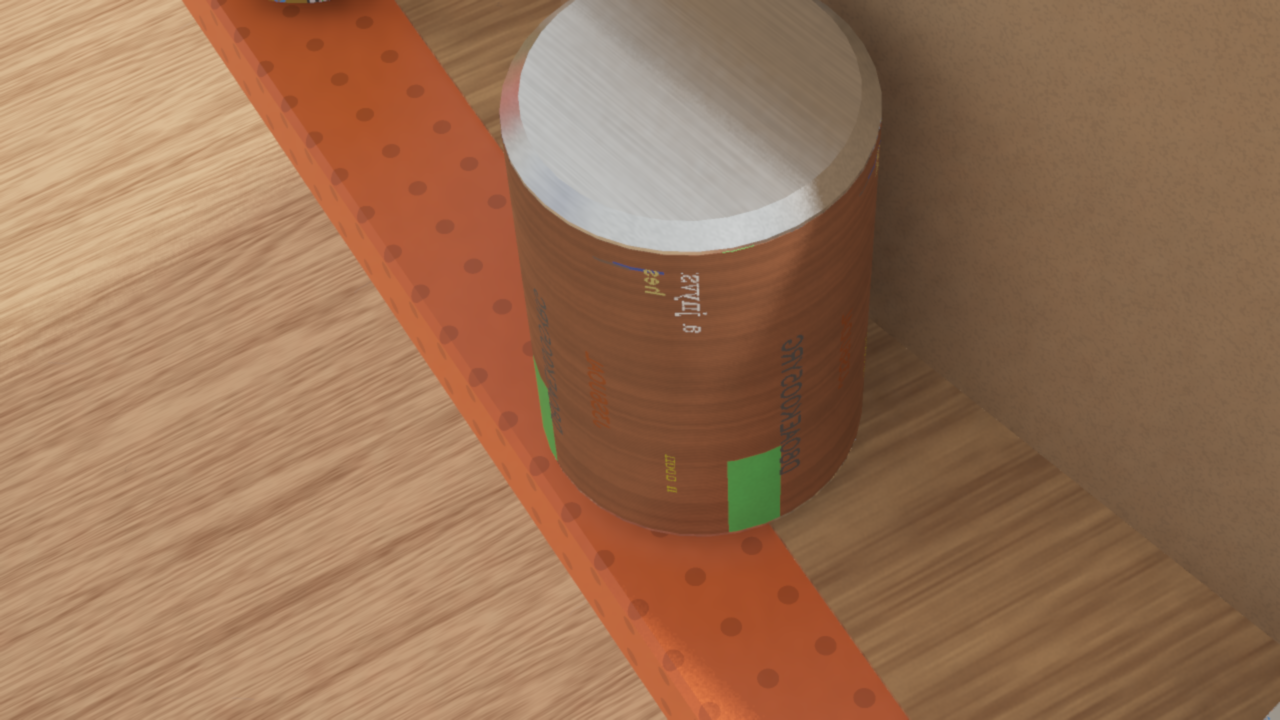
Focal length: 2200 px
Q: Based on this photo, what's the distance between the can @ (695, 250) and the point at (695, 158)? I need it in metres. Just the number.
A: 0.019
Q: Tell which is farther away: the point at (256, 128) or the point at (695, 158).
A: point at (256, 128)
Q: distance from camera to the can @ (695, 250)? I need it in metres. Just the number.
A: 0.405
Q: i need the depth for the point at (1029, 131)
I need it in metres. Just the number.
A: 0.429
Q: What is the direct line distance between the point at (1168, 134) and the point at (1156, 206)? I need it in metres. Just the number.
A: 0.020
